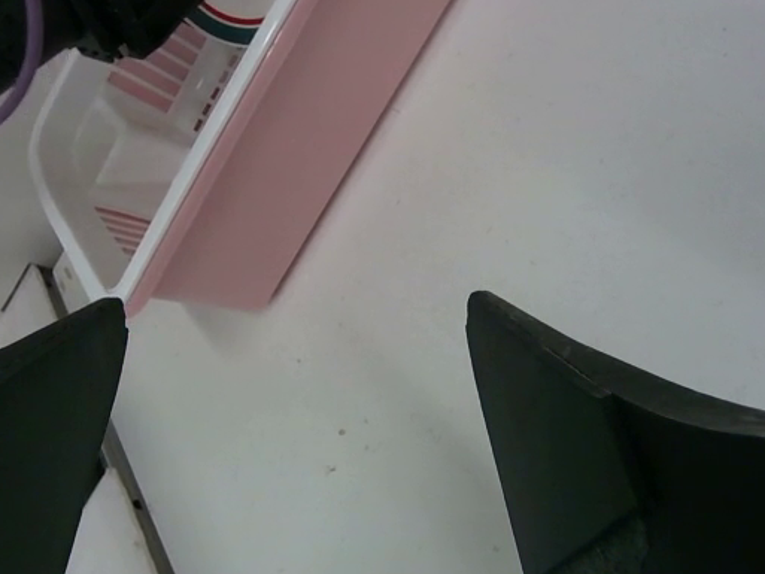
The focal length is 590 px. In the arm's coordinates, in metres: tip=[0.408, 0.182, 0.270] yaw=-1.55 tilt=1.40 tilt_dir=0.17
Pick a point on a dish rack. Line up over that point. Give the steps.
Dish rack: pixel (188, 166)
Where the gripper would land: (590, 420)
Offset right in the picture: about -0.171 m
Offset up in the picture: about 0.158 m
Picture right, in the arm's axes = (cos(yaw), sin(yaw)) = (cos(-1.55), sin(-1.55)) = (0.021, -1.000)
Picture up, in the arm's axes = (-sin(yaw), cos(yaw)) = (1.000, 0.021)
Move = offset right * picture right + offset up * picture up = -0.171 * (0.021, -1.000) + 0.158 * (1.000, 0.021) = (0.154, 0.174) m
Goal = tip + move = (0.408, 0.182) + (0.154, 0.174) = (0.562, 0.356) m
Distance to move = sqrt(0.154^2 + 0.174^2) = 0.232 m
Lined up before the move (within 0.02 m)? 0.232 >= 0.02, so no
